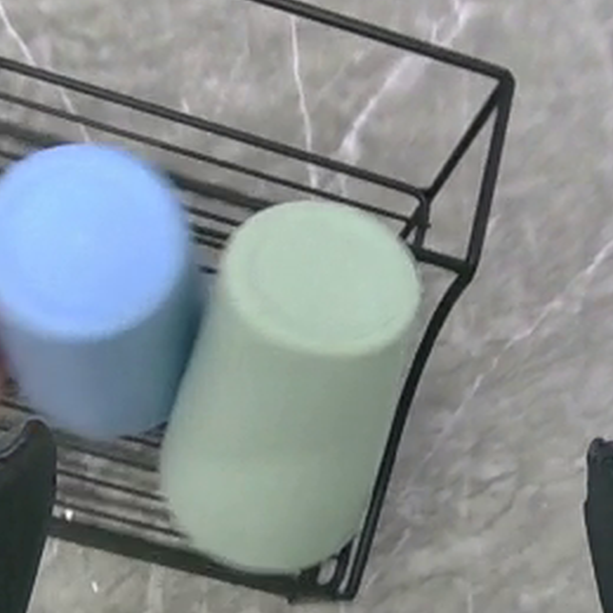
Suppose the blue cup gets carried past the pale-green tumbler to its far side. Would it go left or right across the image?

Right.

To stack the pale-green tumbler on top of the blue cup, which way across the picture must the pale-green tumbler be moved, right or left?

Left.

